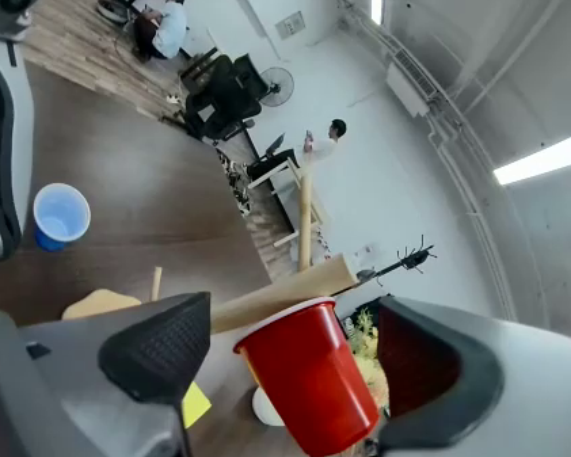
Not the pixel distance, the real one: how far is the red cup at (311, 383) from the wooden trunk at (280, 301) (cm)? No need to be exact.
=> 5
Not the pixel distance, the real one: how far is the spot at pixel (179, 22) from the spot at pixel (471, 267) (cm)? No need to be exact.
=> 517
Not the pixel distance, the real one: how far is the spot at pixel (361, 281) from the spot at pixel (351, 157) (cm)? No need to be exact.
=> 208
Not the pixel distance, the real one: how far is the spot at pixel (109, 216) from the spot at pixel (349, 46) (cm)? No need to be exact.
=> 464
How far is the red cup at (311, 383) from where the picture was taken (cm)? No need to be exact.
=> 11
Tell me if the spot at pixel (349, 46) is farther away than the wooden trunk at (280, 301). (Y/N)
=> Y
